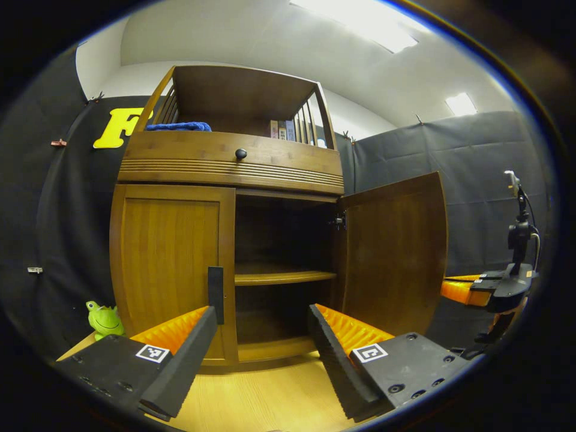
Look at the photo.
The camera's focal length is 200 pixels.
[request] how far is the surface at x=386, y=145 from the surface at x=357, y=201 in real life
Answer in m. Answer in JSON.
[reply] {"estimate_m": 1.145}
[request] Report the point-to-point distance between the surface at x=336, y=320 and the surface at x=190, y=275. Answer in m. Answer in JSON.
[reply] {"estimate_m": 0.328}
[request] Which one is closer to the lens, the surface at x=171, y=240 or the surface at x=386, y=145, in this image? Answer in JSON.
[reply] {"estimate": "surface at x=171, y=240"}
[request] Judge whether the surface at x=336, y=320 lies more than 0.07 metres away from the camera. Answer in JSON.
[reply] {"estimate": true}
[request] The surface at x=357, y=201 — depth (m)? Answer in JSON.
[reply] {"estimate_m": 0.436}
